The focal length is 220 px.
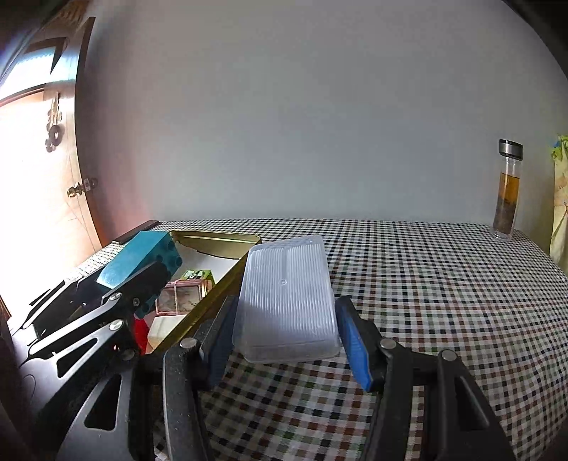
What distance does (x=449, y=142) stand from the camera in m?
0.32

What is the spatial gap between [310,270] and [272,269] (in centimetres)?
2.4

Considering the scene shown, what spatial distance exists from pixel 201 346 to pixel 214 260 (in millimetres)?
274

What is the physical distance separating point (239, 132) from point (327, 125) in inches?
7.98

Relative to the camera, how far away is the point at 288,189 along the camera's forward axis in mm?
485

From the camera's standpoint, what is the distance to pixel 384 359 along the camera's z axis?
6.6cm

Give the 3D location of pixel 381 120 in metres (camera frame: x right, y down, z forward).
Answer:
(0.190, -0.247, 0.355)

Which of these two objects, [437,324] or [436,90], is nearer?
[437,324]

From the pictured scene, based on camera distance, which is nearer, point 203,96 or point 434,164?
point 434,164

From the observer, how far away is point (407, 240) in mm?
348

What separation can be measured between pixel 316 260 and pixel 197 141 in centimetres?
52.3

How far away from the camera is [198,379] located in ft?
0.20

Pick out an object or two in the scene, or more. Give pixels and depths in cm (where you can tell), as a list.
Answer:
- checked tablecloth [444, 301]: 20.3 cm
- clear ribbed plastic box [288, 298]

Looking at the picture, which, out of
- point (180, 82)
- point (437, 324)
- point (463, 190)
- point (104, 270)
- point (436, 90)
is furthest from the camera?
point (180, 82)

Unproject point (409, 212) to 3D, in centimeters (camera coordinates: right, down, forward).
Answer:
(26.9, -6.9, 41.8)

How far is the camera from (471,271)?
236 millimetres

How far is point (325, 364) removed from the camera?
0.17 m

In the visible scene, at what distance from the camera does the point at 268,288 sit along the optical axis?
121 millimetres
